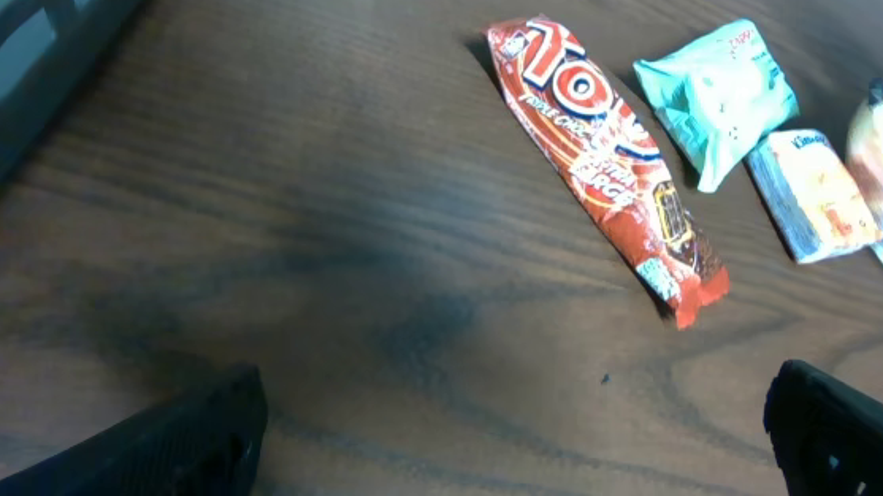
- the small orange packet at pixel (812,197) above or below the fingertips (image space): Above.
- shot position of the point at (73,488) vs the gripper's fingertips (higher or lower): Lower.
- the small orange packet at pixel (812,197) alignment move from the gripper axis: 17.1 centimeters to the right, 4.5 centimeters down.
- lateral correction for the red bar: Right.
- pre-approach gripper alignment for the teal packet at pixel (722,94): 12.0 centimeters to the right, 0.7 centimeters up.
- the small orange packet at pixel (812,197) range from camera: 28.3 centimeters.
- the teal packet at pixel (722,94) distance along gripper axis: 21.0 centimeters.
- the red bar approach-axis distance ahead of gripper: 14.9 centimeters.
